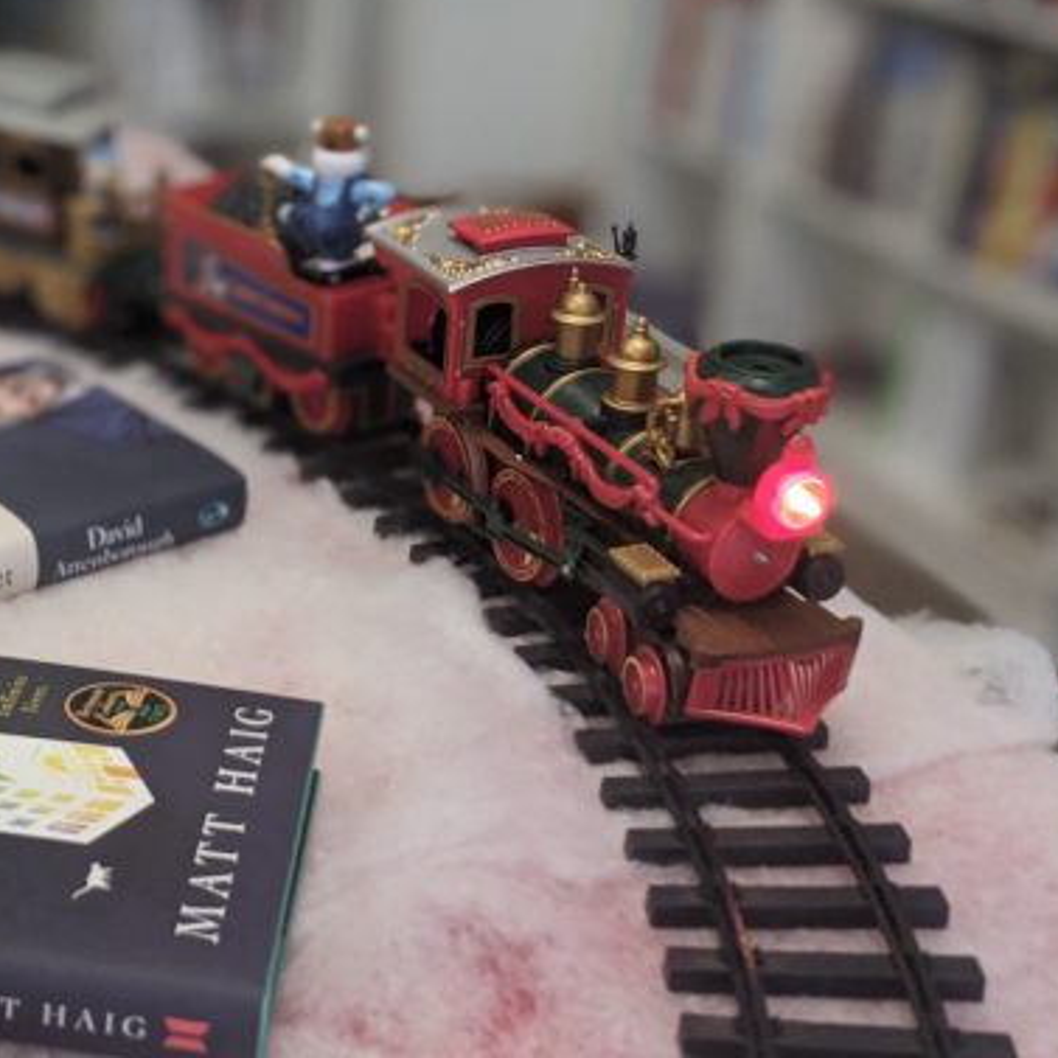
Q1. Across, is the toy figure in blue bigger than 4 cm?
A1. yes

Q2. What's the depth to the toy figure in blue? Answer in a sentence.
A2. The depth is 108.5 cm.

